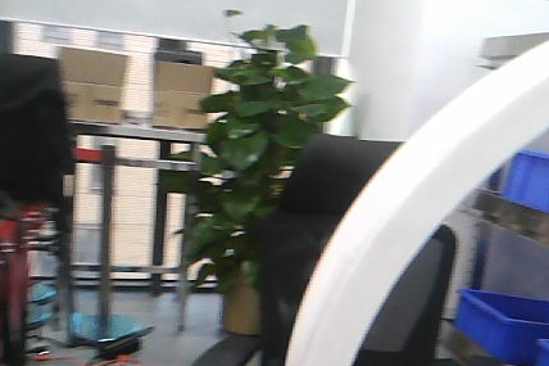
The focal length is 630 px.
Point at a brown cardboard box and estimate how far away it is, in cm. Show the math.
Pixel: (91, 73)
Opposite edges: (87, 119), (93, 50)
Span in the image = sqrt((93 - 87)**2 + (119 - 50)**2) = 69 px
Real span ~ 28.3 cm
Distance from the camera = focal length * real span / span in the image = 630 * 28.3 / 69 = 258.4 cm
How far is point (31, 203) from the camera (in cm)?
191.0
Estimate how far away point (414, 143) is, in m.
0.095
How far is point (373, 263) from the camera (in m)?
0.084
